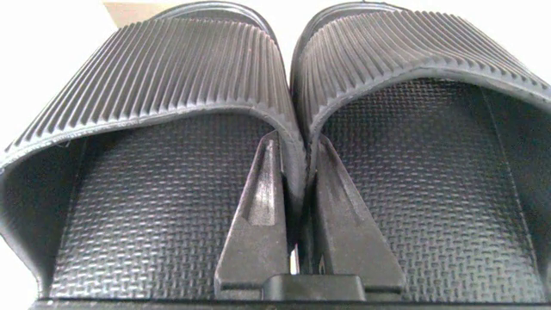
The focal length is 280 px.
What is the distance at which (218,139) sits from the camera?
14.2 centimetres

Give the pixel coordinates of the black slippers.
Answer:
[172,137]
